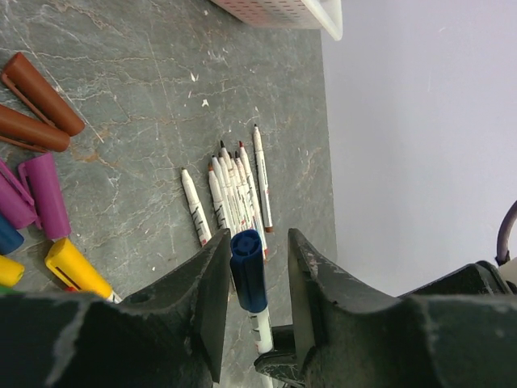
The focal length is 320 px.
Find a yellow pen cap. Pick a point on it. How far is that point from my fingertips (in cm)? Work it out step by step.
Where the fingertips would meet: at (258, 234), depth ≈ 14.9 cm
Yellow pen cap: at (11, 270), depth ≈ 13.3 cm
Forward = object depth - fingertip depth = 13.3 - 14.9 = -1.6 cm
Right of the fingertips ≈ -10.5 cm
Down from the fingertips ≈ 1.4 cm
Total distance = √(forward² + right² + down²) = √((-1.6)² + (-10.5)² + 1.4²) = 10.7 cm
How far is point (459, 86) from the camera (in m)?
0.653
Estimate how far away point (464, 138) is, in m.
0.658
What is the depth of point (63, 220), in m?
0.155
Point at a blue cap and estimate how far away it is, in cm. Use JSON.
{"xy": [246, 263], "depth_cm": 11.6}
